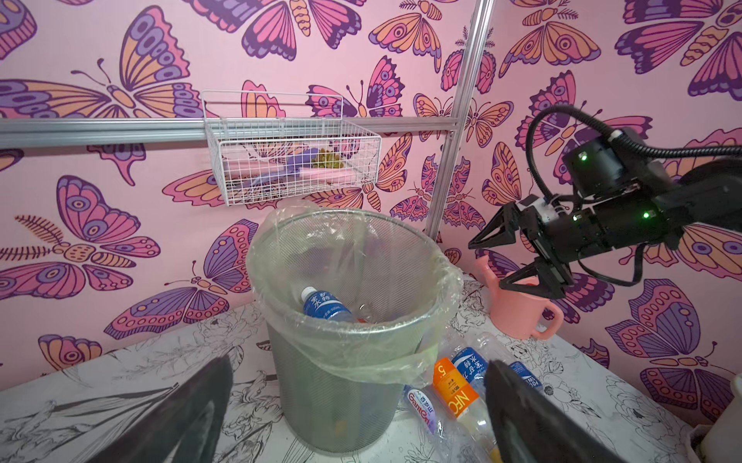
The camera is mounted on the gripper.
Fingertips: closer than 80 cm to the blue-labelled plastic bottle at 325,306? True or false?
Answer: true
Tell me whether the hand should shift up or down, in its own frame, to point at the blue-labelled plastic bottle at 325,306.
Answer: down
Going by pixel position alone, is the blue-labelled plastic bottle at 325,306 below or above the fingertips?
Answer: above
